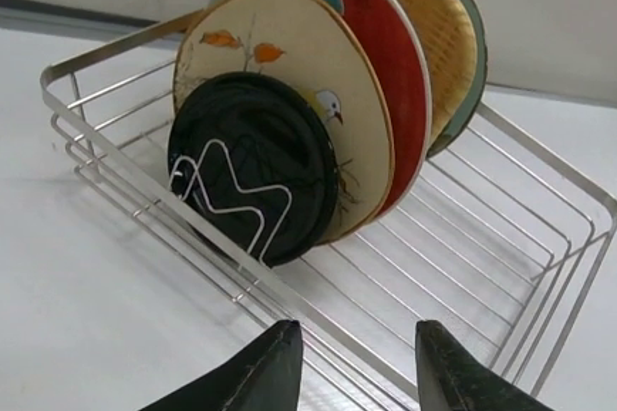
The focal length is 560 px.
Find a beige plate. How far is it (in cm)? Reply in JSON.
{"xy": [277, 31], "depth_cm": 39.2}
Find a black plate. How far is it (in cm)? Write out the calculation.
Pixel: (275, 135)
Edges: (185, 101), (329, 221)
Size in pixels = sqrt((329 - 185)^2 + (221 - 101)^2) = 187 px
Actual size: about 14.7 cm
Depth = focal length * actual size / size in pixels = 560 * 14.7 / 187 = 44.0 cm
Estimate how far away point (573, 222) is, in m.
0.666
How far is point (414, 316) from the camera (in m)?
0.502
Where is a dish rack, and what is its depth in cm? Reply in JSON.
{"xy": [492, 249], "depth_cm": 59.0}
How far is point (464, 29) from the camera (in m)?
0.414
